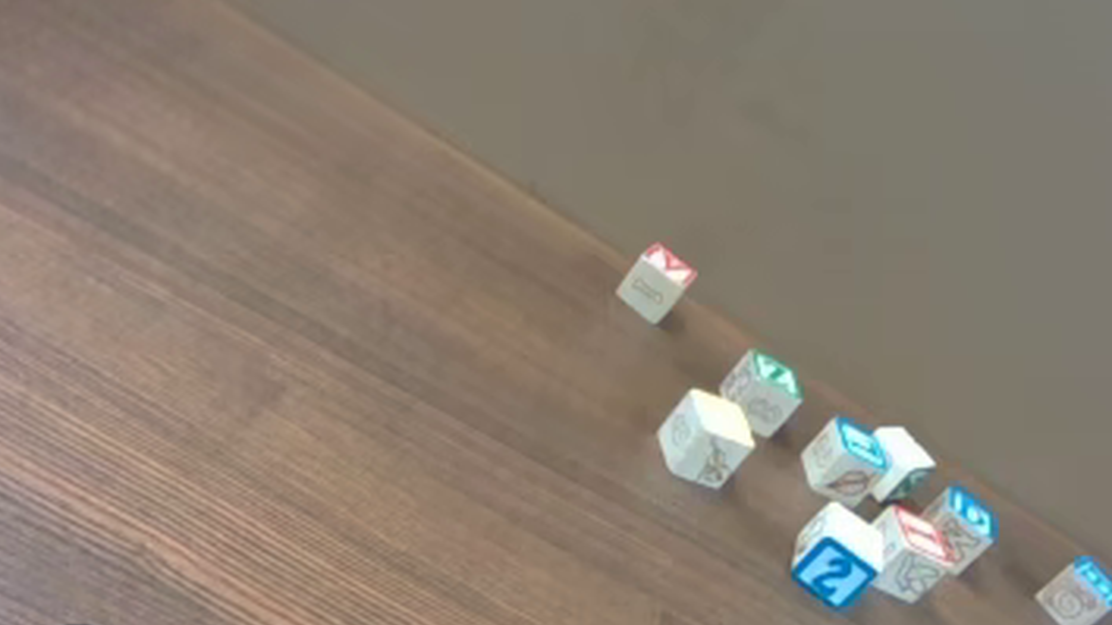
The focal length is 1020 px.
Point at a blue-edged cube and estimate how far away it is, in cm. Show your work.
Pixel: (834, 563)
Edges: (804, 588), (869, 523)
Span in the image = √((869 − 804)² + (588 − 523)²) = 92 px
Physical span ≈ 4.1 cm
Depth = focal length × physical span ÷ span in the image = 1020 × 4.1 ÷ 92 = 45.5 cm
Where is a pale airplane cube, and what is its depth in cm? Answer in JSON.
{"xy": [661, 274], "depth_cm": 57.1}
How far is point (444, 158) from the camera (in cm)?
59.9
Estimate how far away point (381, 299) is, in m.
0.447
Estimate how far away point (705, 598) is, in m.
0.411
